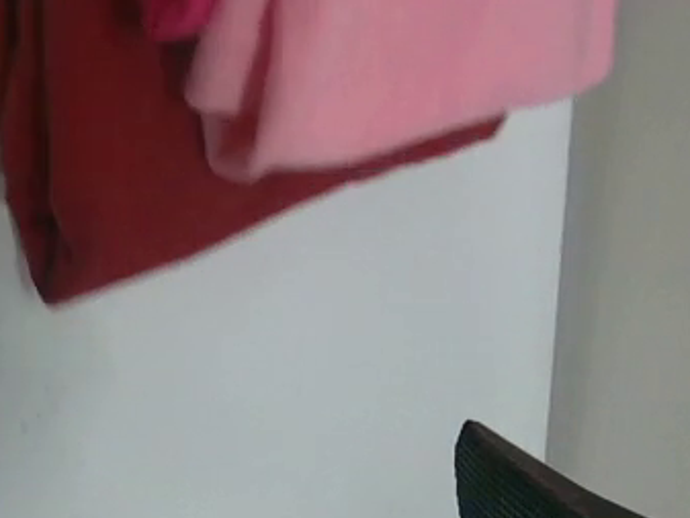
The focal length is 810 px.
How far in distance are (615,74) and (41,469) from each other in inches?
16.56

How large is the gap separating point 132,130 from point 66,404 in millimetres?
99

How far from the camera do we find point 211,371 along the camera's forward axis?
11.98 inches

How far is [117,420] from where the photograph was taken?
0.888 feet

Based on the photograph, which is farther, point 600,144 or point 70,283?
point 600,144

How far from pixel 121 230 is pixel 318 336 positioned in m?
0.16

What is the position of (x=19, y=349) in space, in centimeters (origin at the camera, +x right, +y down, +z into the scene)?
(-9.6, 2.6, 22.8)

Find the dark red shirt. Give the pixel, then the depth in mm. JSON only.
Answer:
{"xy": [105, 150], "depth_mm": 198}

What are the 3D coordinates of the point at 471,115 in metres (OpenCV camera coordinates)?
(0.039, -0.044, 0.262)

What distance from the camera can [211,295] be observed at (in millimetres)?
291

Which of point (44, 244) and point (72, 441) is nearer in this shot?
point (44, 244)

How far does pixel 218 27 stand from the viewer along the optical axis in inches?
7.19

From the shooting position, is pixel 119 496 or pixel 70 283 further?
pixel 119 496

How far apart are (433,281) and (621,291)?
9.67 inches

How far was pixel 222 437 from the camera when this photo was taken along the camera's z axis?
12.75 inches

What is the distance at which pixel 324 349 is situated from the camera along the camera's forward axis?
1.205 feet

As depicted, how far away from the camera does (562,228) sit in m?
0.58

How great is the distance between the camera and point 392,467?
1.547 ft
